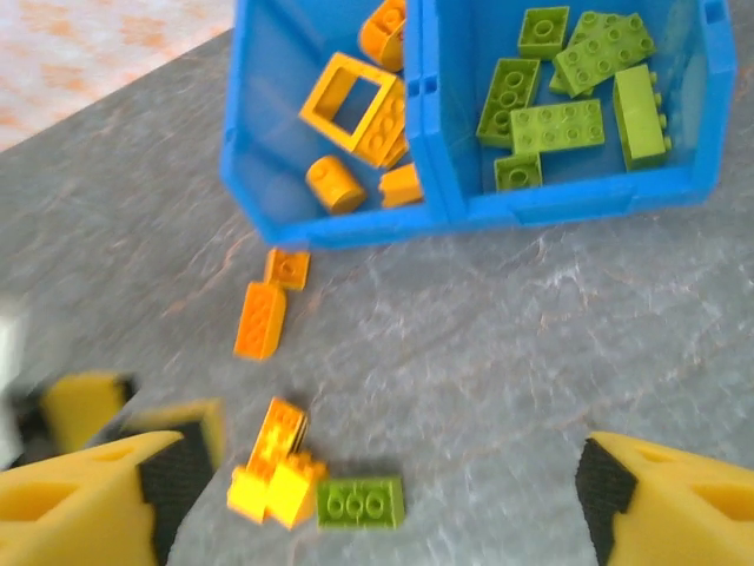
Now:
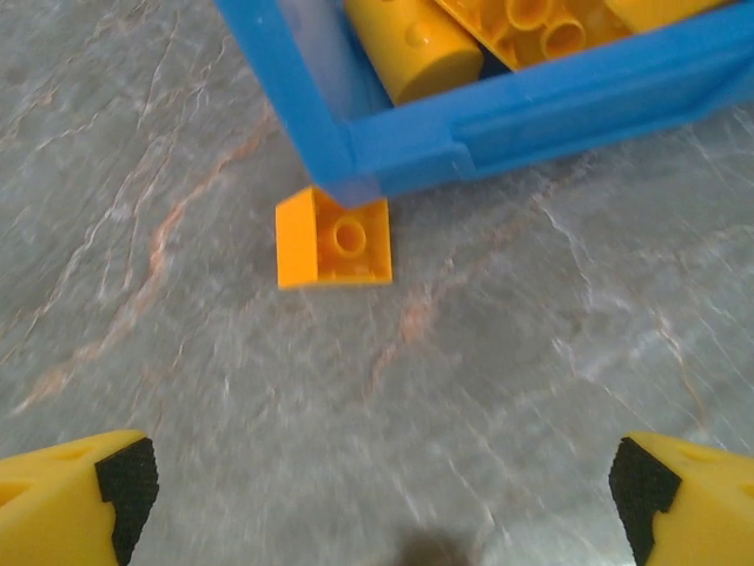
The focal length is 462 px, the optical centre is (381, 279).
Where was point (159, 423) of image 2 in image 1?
[212, 330]
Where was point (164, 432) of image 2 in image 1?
[213, 334]
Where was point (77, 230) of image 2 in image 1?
[199, 244]
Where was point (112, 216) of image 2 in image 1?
[213, 240]
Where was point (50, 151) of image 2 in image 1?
[196, 208]
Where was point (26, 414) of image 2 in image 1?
[164, 318]
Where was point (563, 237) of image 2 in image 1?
[373, 279]
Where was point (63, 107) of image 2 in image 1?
[205, 190]
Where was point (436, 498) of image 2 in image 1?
[304, 378]
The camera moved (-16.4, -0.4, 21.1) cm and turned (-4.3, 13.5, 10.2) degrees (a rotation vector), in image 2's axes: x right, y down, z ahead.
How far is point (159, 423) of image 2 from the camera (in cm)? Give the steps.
Same point in image 1: (212, 330)
Lens distortion: small
Corrected for the turn = (212, 330) rotated by (4.3, -13.5, -10.2) degrees = (88, 342)
Disparity in y = 342 - 423 = -81 px
Pixels from centre = 342 - 279 = 63 px
Depth = (focal length * move down - pixels from centre * move ahead) / disparity = (462 * (-0.4) - 63 * 21.1) / (-81) = (-184.8 - 1329.3) / (-81) = -1514.1 / (-81) = 18.7 cm
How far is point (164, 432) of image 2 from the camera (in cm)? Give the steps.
Same point in image 1: (213, 334)
Lens distortion: small
Corrected for the turn = (213, 334) rotated by (4.3, -13.5, -10.2) degrees = (90, 346)
Disparity in y = 346 - 432 = -86 px
Pixels from centre = 346 - 279 = 67 px
Depth = (focal length * move down - pixels from centre * move ahead) / disparity = (462 * (-0.4) - 67 * 21.1) / (-86) = (-184.8 - 1413.7) / (-86) = -1598.5 / (-86) = 18.6 cm
